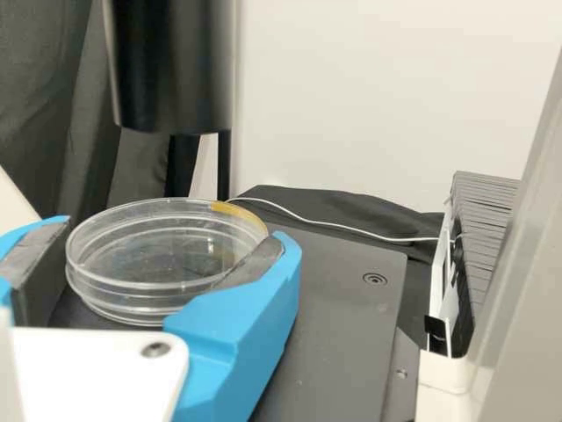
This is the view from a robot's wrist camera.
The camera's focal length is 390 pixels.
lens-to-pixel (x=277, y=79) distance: 773 mm.
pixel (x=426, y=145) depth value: 715 mm.
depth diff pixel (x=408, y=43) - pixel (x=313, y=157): -145 mm.
